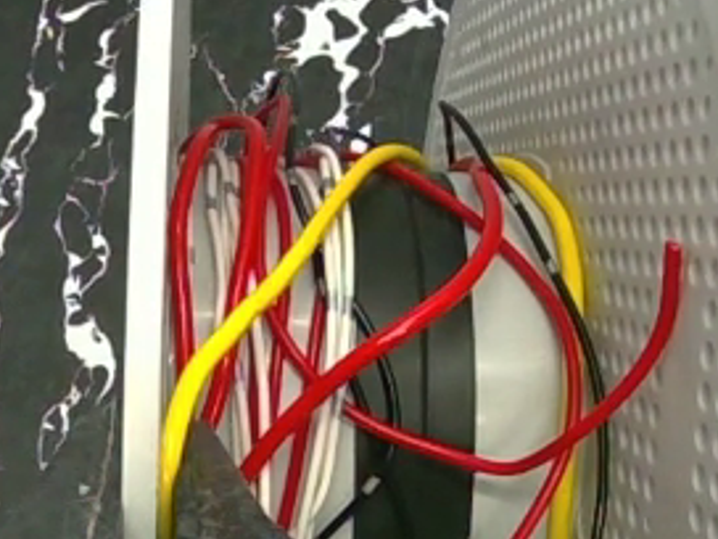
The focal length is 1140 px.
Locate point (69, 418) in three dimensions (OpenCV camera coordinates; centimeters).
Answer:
(-10.9, 5.6, 41.6)

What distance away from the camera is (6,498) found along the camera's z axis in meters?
0.409

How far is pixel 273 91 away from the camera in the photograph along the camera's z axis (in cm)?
45.4

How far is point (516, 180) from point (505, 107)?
0.68 inches

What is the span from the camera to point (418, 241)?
19.0 centimetres

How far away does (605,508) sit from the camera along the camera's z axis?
16.2cm

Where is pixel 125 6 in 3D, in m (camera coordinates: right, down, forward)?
(-0.102, -0.114, 0.491)

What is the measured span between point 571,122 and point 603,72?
0.043 feet

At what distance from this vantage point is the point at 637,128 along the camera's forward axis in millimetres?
158

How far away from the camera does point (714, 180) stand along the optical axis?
5.34 inches

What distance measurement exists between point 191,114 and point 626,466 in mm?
331

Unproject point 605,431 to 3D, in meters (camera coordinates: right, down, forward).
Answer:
(0.033, 0.022, 0.163)

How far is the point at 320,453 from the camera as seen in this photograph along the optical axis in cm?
16.5

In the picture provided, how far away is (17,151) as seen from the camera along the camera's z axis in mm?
473

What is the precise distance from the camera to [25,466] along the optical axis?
413mm
